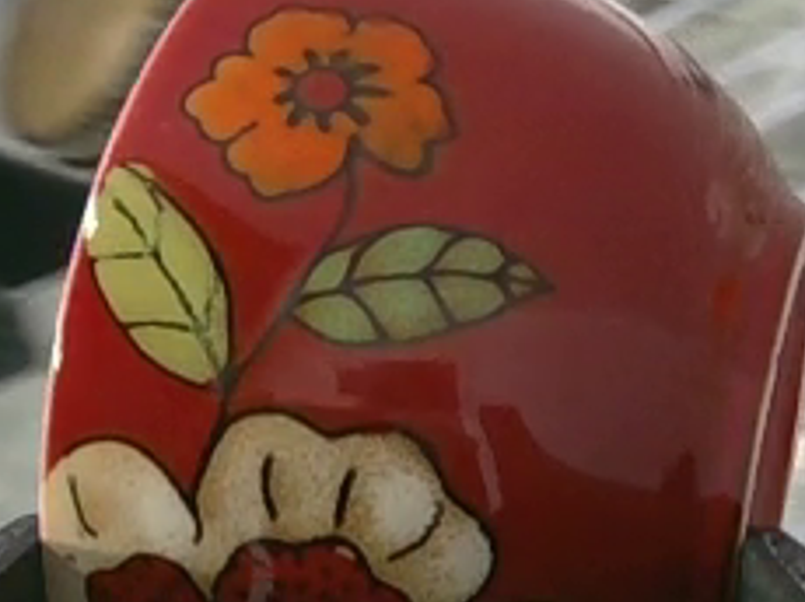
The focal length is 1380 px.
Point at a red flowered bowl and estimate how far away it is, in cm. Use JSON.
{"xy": [432, 341], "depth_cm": 12.6}
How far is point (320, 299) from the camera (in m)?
0.126
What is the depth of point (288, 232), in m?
0.128
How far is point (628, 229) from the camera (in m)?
0.135
